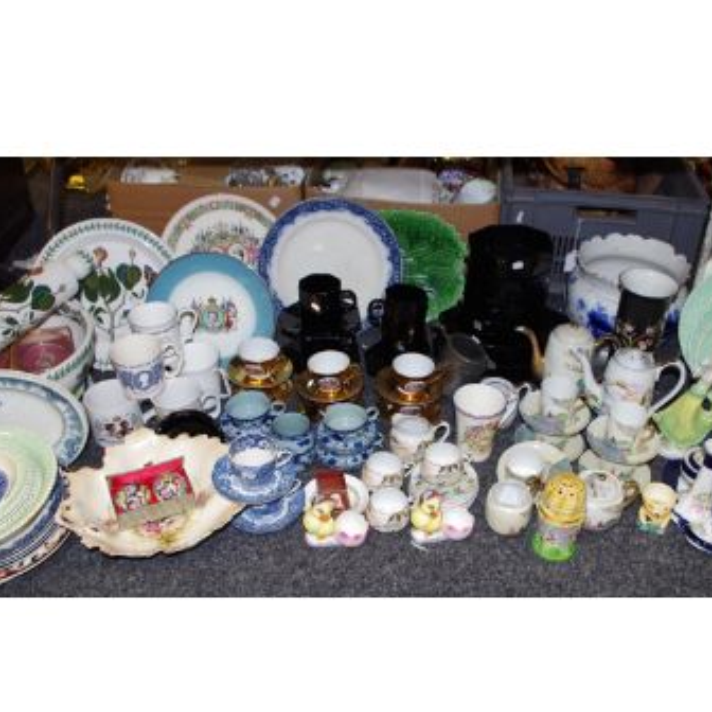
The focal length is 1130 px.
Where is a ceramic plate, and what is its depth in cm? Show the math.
Position in the image: (111, 272)
Edges: (107, 219), (109, 365)
Size in pixels = sqrt((109 - 107)^2 + (365 - 219)^2) = 146 px
True size ≈ 26.6 cm
Distance from the camera = focal length * true size / size in pixels = 1130 * 26.6 / 146 = 205.9 cm
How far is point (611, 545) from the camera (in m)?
1.779
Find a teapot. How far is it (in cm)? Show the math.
Position in the image: (630, 380)
Edges: (583, 386), (687, 374)
Size in pixels = sqrt((687 - 583)^2 + (386 - 374)^2) = 105 px
True size ≈ 16.7 cm
Distance from the camera = focal length * true size / size in pixels = 1130 * 16.7 / 105 = 179.7 cm
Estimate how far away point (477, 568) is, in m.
1.732
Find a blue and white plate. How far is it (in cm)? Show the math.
Position in the image: (331, 251)
Edges: (261, 248), (401, 255)
Size in pixels = sqrt((401 - 261)^2 + (255 - 248)^2) = 140 px
True size ≈ 26.2 cm
Distance from the camera = focal length * true size / size in pixels = 1130 * 26.2 / 140 = 211.5 cm
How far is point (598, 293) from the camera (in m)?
2.067
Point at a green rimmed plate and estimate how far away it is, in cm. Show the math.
Position in the image: (431, 257)
Edges: (407, 210), (452, 306)
Size in pixels = sqrt((452 - 407)^2 + (306 - 210)^2) = 106 px
True size ≈ 20.3 cm
Distance from the camera = focal length * true size / size in pixels = 1130 * 20.3 / 106 = 216.4 cm
